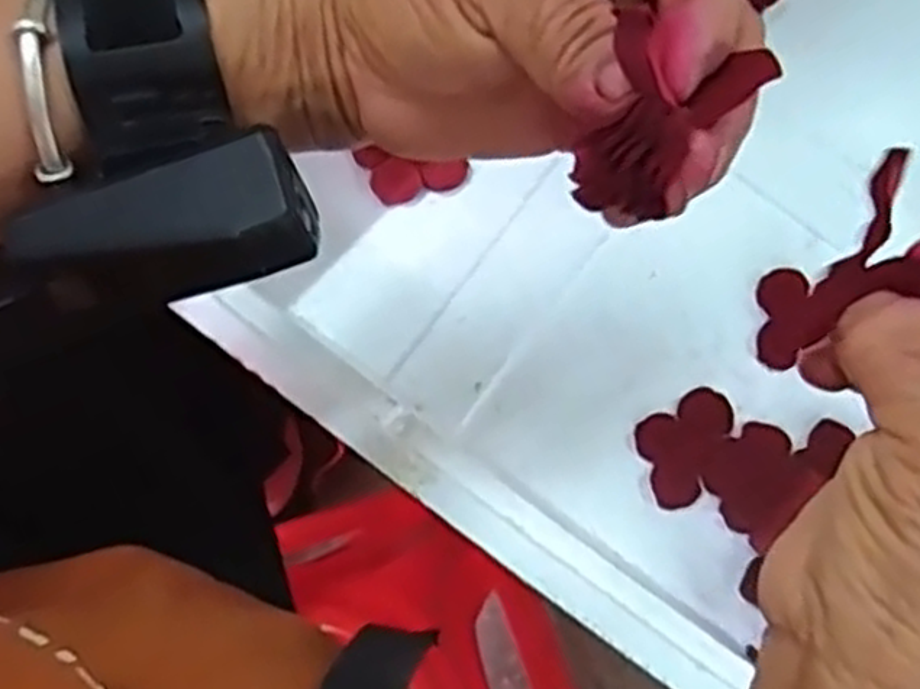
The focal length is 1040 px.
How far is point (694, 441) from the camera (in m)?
0.482
